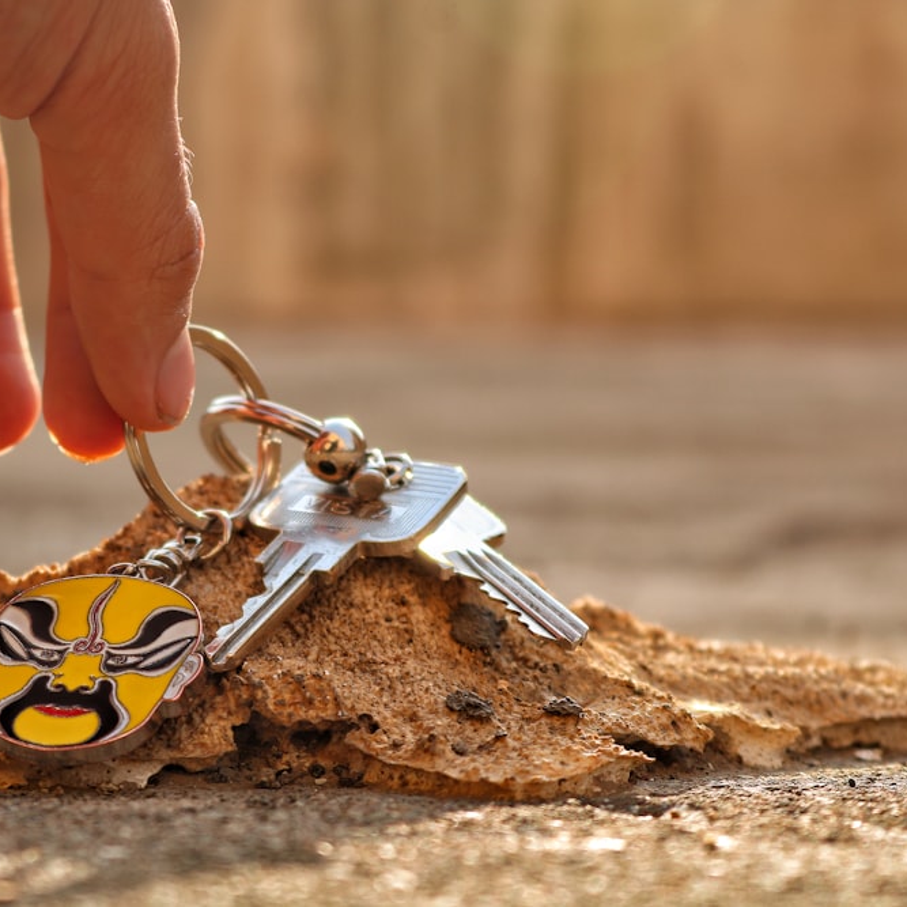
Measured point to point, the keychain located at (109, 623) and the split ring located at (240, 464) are 63 mm apart.
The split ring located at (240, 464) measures 34 mm across.
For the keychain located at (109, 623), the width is 28 mm.
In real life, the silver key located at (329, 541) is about 51 mm long.
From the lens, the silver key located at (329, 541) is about 358 mm away.
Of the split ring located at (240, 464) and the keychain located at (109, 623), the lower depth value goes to the keychain.
